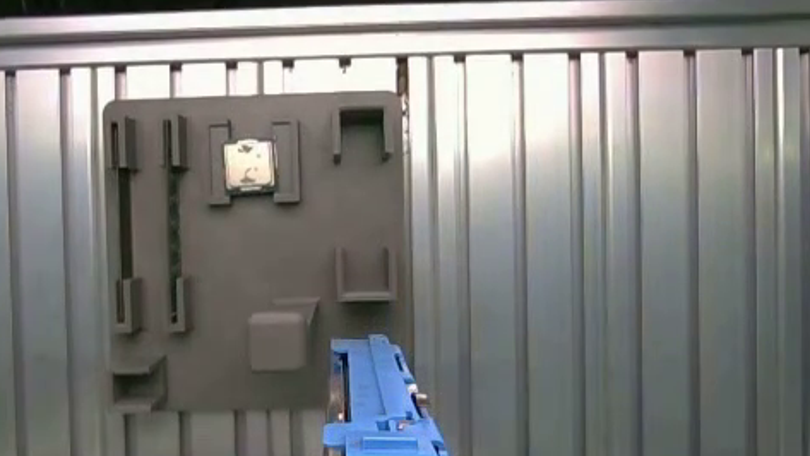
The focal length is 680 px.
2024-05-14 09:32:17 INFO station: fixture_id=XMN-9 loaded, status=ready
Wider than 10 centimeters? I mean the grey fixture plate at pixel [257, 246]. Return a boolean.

True

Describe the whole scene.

A grey plate with several raised holders sits against a ribbed metallic surface. A small silvery square chip rests between two of the holders, and a blue gripper-like device reaches in from the bottom of the view.

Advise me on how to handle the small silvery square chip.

Hold it gently by its edges.

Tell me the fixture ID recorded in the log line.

XMN-9

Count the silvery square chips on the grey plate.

One.

